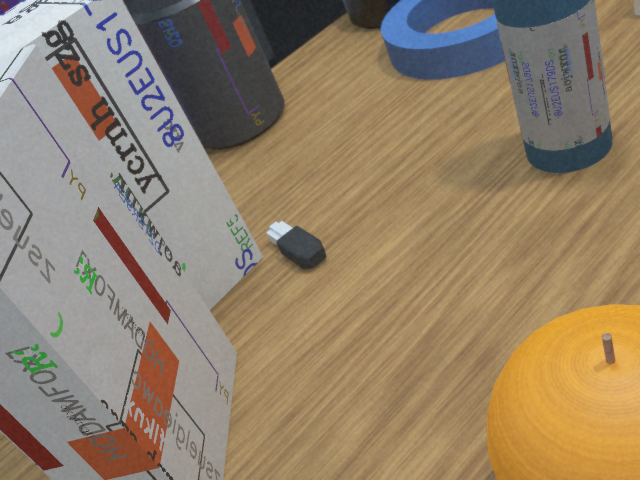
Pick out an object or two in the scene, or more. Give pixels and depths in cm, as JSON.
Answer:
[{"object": "plug", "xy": [297, 245], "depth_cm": 39.7}]

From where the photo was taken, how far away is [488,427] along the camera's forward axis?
0.748 ft

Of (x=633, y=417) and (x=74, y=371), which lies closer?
(x=633, y=417)

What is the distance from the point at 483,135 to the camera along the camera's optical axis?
0.432 meters

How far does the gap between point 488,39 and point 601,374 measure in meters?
0.324

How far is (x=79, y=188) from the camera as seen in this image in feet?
0.867

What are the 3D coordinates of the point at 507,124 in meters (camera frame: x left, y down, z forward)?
(-0.111, -0.068, 0.432)

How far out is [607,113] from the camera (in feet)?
1.219

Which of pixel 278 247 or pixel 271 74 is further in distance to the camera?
pixel 271 74

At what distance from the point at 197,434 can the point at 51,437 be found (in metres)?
0.065

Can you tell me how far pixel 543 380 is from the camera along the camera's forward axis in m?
0.208

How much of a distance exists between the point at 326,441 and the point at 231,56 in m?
0.283

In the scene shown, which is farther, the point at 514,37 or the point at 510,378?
the point at 514,37

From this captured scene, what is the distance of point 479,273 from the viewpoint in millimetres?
350

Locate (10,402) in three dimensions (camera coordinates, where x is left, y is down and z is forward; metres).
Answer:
(0.102, 0.053, 0.240)

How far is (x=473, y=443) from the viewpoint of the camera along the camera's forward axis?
0.930 ft

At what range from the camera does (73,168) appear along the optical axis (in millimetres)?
264

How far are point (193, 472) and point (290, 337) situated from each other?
94 mm
